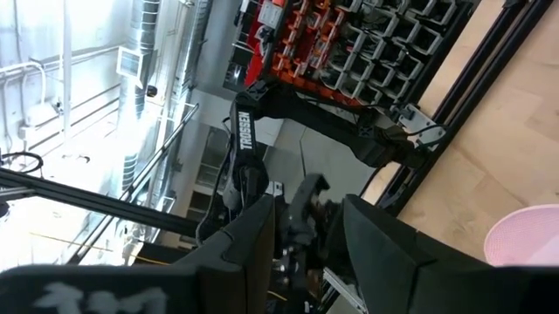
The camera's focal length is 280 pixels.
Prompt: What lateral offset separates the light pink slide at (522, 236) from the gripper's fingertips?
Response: 7.4 inches right

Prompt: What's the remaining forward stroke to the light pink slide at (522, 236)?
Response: roughly 3.8 inches

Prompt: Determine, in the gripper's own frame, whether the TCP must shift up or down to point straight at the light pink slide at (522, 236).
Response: down

